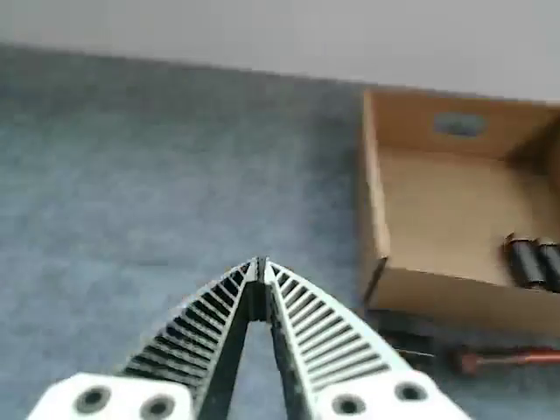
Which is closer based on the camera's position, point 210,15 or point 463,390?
point 463,390

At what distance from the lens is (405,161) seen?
0.343 m

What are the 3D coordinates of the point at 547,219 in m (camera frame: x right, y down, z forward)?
(0.220, 0.012, 0.321)

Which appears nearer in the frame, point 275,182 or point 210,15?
point 275,182

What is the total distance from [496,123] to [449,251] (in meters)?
0.134

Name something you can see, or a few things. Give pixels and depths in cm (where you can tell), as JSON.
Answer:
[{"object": "loose bolt", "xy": [508, 357], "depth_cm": 24.9}, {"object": "box", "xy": [377, 219]}]

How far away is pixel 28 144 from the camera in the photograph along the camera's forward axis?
31.3 centimetres

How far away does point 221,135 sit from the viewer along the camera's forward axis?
1.105ft

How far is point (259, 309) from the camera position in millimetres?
120

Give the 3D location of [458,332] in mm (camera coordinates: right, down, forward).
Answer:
(119, 83, 259)

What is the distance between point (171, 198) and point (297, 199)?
9.5 cm

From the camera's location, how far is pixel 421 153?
1.148 feet

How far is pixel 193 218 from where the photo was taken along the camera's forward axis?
0.288m

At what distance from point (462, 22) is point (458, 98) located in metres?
0.115

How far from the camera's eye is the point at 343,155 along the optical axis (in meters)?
0.344

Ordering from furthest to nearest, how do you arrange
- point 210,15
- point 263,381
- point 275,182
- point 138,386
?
1. point 210,15
2. point 275,182
3. point 263,381
4. point 138,386

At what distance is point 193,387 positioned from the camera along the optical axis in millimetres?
79

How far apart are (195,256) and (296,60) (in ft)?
0.933
